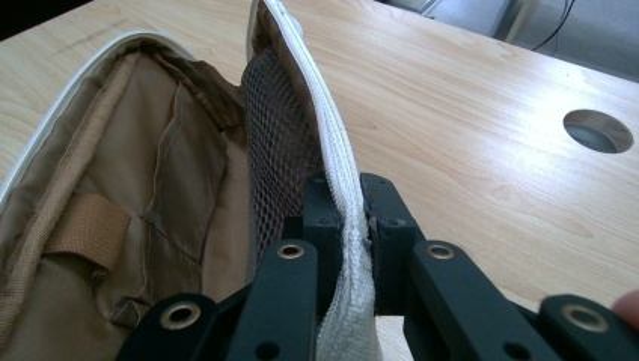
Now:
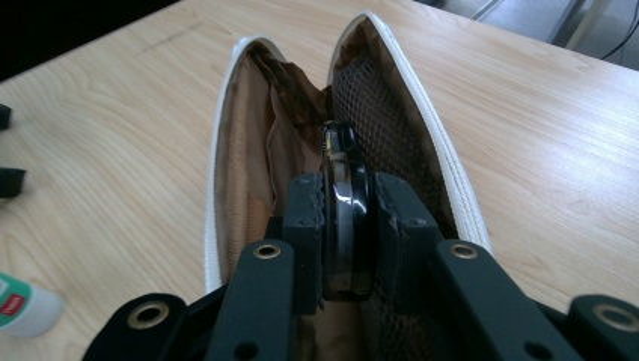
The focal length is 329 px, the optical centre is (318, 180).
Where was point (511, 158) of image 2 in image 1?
[439, 148]
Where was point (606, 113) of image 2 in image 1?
[526, 99]
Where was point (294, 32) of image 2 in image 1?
[225, 27]
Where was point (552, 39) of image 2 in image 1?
[495, 29]
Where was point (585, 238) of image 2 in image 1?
[505, 223]
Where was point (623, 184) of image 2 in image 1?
[540, 167]
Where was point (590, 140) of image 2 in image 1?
[511, 126]
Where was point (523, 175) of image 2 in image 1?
[450, 164]
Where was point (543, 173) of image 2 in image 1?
[468, 161]
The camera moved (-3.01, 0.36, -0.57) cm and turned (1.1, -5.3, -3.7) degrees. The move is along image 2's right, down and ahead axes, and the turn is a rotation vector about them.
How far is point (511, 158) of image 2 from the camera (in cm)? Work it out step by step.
Match in image 1: (439, 148)
Lens distortion: small
Corrected for the turn = (439, 148) rotated by (-1.1, 5.3, 3.7) degrees = (476, 162)
Parallax in x = 476 − 511 = -35 px
Pixels from centre = 476 − 318 = 158 px
Depth = (focal length × move right − pixels from centre × move ahead) ÷ parallax = (329 × (-3.01) − 158 × (-0.57)) ÷ (-35) = (-990.29 − (-90.06)) ÷ (-35) = -900.23 ÷ (-35) = 25.7 cm
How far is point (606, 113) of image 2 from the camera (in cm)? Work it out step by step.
Match in image 1: (526, 99)
Lens distortion: small
Corrected for the turn = (526, 99) rotated by (-1.1, 5.3, 3.7) degrees = (575, 116)
Parallax in x = 575 − 606 = -31 px
Pixels from centre = 575 − 318 = 257 px
Depth = (focal length × move right − pixels from centre × move ahead) ÷ parallax = (329 × (-3.01) − 257 × (-0.57)) ÷ (-31) = (-990.29 − (-146.49)) ÷ (-31) = -843.8 ÷ (-31) = 27.2 cm
